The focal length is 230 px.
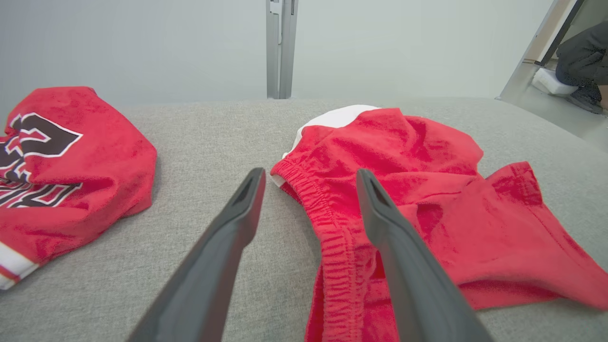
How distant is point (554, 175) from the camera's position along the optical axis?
302mm

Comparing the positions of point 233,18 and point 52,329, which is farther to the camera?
point 233,18

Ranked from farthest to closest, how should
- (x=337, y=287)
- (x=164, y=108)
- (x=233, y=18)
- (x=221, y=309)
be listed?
(x=233, y=18) → (x=164, y=108) → (x=337, y=287) → (x=221, y=309)

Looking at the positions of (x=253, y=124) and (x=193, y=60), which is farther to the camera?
(x=193, y=60)

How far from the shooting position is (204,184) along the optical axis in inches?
8.72

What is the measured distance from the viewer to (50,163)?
0.592ft

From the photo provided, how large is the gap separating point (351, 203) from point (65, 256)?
0.210 m

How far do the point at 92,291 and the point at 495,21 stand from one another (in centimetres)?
114.9

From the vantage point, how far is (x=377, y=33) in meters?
0.675

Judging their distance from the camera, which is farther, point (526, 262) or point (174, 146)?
point (174, 146)

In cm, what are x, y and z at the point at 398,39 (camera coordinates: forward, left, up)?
(70.1, -29.3, 38.2)

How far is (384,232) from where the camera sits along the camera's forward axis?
0.078 m

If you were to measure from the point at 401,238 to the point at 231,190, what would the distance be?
17.8cm

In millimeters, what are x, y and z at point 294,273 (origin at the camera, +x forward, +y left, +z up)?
(168, 6, -81)

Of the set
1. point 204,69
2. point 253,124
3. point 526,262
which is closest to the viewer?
point 526,262

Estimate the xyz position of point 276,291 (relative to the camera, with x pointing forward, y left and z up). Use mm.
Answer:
(158, 18, -89)

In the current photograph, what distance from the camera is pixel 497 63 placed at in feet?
2.839

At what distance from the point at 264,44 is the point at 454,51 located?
25.78 inches

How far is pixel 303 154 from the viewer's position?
20.1 centimetres

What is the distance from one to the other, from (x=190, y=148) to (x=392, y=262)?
0.250m

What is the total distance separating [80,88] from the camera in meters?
0.227

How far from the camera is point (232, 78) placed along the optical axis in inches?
25.18

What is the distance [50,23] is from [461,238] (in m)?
0.814
